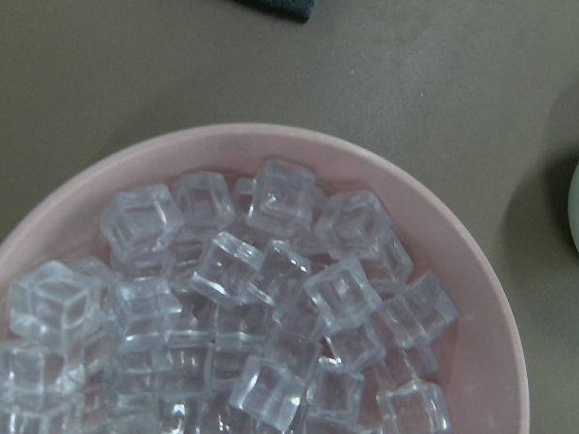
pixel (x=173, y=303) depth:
7.1 inches.
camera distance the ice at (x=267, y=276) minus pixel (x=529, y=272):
-3.6 inches.
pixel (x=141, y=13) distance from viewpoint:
9.8 inches.
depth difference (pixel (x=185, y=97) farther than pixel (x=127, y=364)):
2.9 inches.
